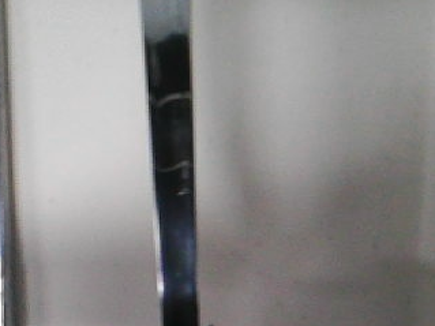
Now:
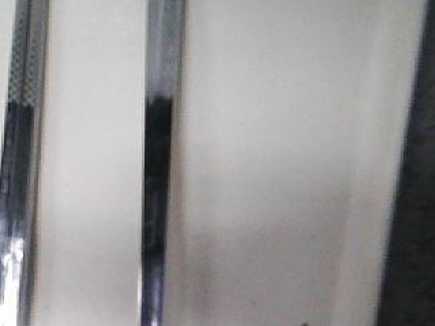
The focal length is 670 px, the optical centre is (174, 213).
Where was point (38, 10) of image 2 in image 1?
out of view
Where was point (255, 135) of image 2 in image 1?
[289, 117]
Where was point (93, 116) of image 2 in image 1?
[75, 110]
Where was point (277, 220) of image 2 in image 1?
[326, 225]
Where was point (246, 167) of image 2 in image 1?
[279, 159]
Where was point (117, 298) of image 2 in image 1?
out of view
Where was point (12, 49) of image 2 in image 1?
out of view
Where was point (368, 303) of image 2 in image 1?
out of view
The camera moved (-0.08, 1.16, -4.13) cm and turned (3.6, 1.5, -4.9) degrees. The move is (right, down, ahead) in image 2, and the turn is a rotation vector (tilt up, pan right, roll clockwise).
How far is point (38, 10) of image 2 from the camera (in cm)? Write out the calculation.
Match in image 1: out of view, so can't triangulate
Depth by eye ~ 17.9 cm
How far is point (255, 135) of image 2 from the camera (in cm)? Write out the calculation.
Match in image 1: (289, 117)
Lens distortion: small
With the camera's turn undone = (289, 117) rotated by (-3.6, -1.5, 4.9) degrees = (276, 169)
Disparity in y = 169 - 135 = 34 px
Pixels from centre = 169 - 213 = -44 px
Depth = (focal length * move down - pixels from centre * move ahead) / disparity = (670 * 1.16 - (-44) * (-4.13)) / 34 = (777.2 - 181.72) / 34 = 595.48 / 34 = 17.5 cm
